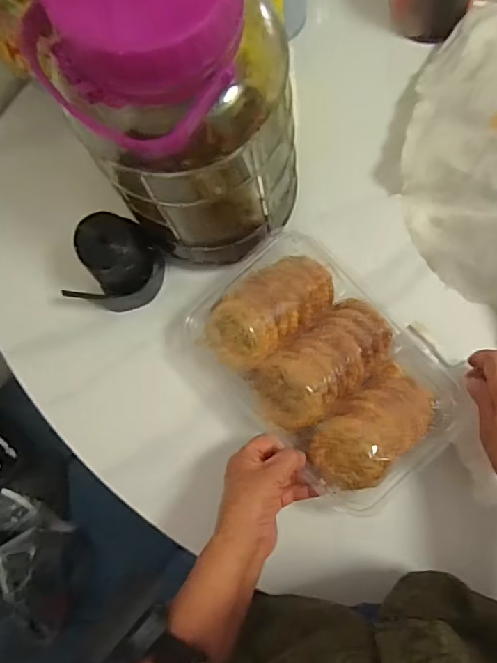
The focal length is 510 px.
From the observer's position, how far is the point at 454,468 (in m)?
0.471

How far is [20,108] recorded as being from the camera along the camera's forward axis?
0.607 metres

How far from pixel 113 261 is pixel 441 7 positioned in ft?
1.361

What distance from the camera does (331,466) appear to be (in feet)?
1.485

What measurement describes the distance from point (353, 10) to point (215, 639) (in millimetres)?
689

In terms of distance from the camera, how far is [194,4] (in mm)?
327

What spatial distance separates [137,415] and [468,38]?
0.517 metres

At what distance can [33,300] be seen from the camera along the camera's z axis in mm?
574

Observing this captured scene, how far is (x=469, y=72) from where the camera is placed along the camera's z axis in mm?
556

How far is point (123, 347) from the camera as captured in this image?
0.565m

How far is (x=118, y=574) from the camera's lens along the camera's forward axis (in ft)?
2.719

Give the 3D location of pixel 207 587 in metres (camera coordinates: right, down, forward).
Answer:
(-0.031, 0.196, 0.360)

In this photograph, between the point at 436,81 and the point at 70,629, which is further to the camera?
the point at 70,629

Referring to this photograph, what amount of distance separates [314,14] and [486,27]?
0.207 m

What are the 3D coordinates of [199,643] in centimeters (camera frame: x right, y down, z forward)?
(-3.5, 22.7, 33.8)

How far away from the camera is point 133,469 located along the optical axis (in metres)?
0.527

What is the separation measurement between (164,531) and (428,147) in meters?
0.462

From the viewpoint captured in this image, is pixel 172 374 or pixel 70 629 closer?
pixel 172 374

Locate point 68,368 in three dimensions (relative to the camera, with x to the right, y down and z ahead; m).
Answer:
(-0.189, 0.049, 0.564)

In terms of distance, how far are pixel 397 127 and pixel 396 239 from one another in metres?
0.114
